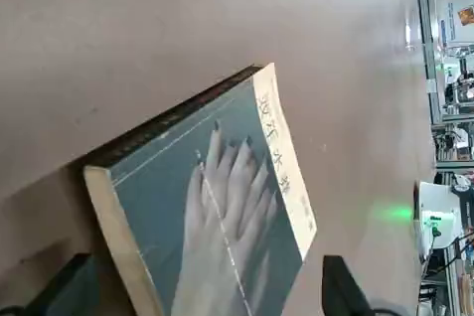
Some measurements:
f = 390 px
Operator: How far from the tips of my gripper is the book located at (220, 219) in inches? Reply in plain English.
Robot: 2.5 inches, roughly.
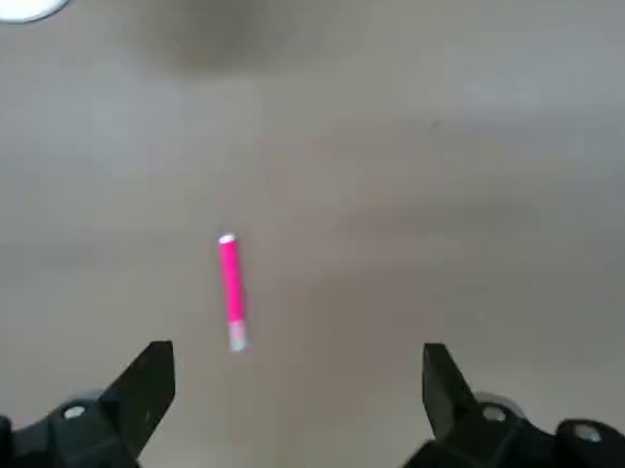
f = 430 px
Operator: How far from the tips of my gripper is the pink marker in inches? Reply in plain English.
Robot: 12.8 inches, roughly.
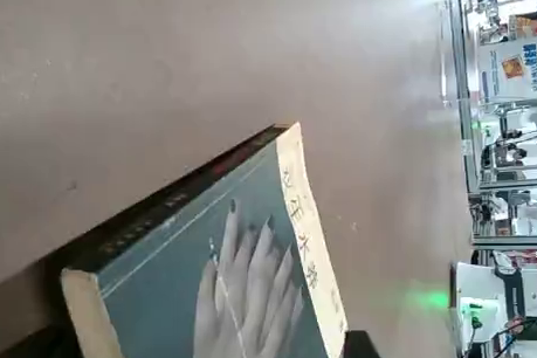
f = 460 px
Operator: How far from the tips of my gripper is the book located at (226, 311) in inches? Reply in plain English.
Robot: 1.3 inches, roughly.
